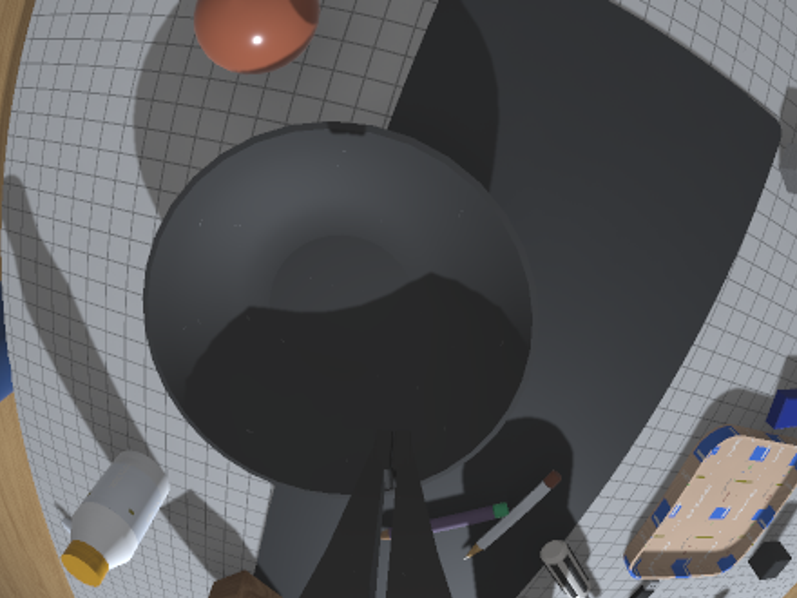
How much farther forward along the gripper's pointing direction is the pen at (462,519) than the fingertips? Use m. 0.071 meters
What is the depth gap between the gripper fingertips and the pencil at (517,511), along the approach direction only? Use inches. 2.9 inches
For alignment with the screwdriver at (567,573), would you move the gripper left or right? right
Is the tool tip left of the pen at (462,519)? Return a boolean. true
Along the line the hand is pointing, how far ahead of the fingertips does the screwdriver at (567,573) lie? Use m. 0.055 meters
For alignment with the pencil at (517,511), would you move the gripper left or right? right
